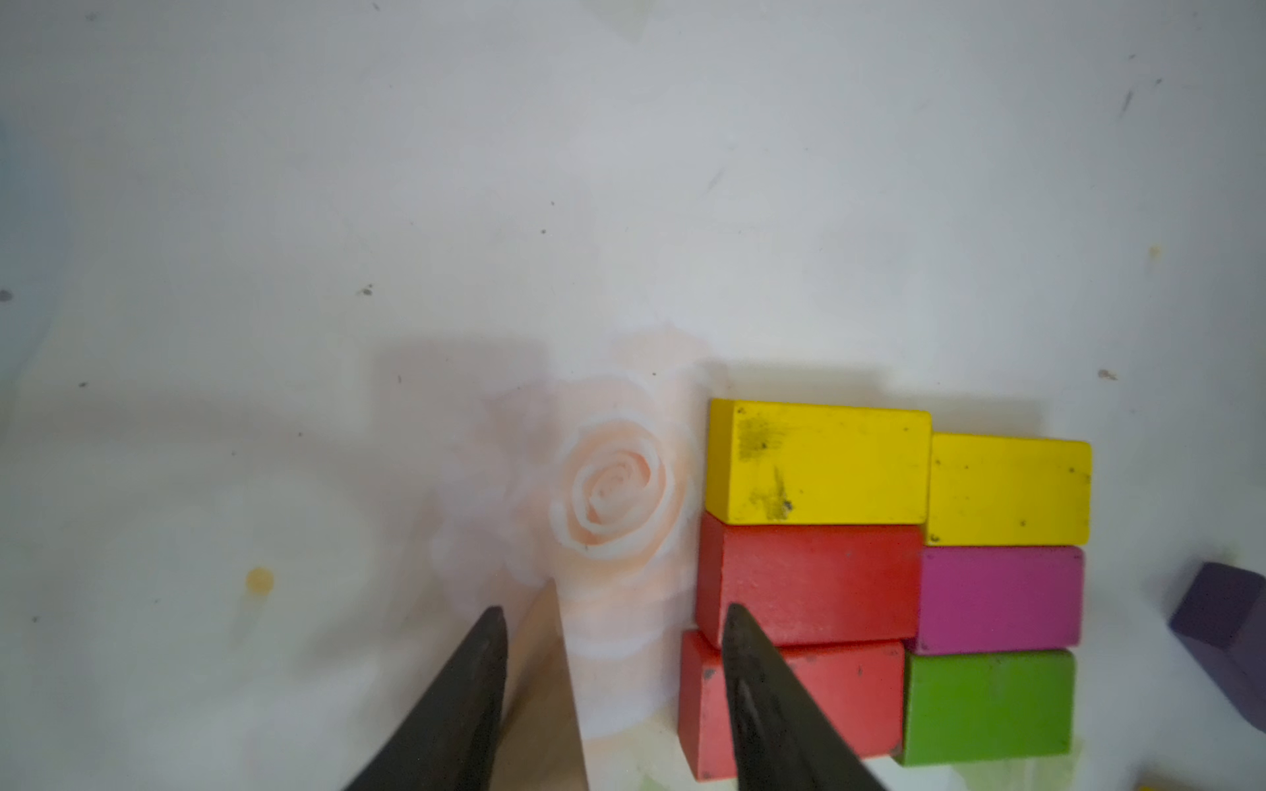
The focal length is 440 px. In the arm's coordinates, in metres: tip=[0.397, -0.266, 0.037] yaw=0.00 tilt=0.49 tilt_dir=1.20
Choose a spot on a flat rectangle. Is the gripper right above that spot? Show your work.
Flat rectangle: pixel (890, 583)
Going straight down, the gripper lands at: (601, 576)
Offset right in the image ~ 0.079 m
Offset up in the image ~ -0.003 m
Image right, in the arm's axes = (cos(yaw), sin(yaw)) = (cos(0.00), sin(0.00)) = (1.000, 0.000)
Image up, in the arm's axes = (-sin(yaw), cos(yaw)) = (0.000, 1.000)
Move = offset right * image right + offset up * image up = 0.079 * (1.000, 0.000) + (-0.003) * (0.000, 1.000) = (0.079, -0.003) m
Target = tip + move = (0.397, -0.266) + (0.079, -0.003) = (0.476, -0.269) m
Length of the move = sqrt(0.079**2 + (-0.003)**2) = 0.079 m
Lined up (within 0.02 m)? 0.079 >= 0.02, so no
